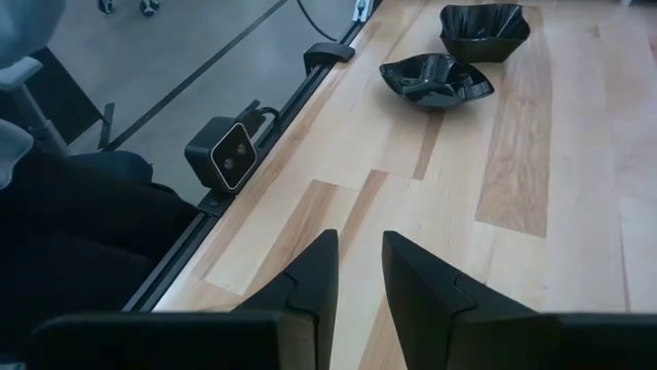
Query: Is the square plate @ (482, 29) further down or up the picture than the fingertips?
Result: up
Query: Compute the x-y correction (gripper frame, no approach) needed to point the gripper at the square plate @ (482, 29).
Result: 0.168 m right and 0.094 m up
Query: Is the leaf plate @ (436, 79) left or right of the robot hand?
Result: right
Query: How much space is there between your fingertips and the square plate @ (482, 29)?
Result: approximately 0.379 m
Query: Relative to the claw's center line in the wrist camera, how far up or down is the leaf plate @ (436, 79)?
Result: 0.041 m up
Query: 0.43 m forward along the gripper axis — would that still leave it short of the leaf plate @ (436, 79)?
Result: no
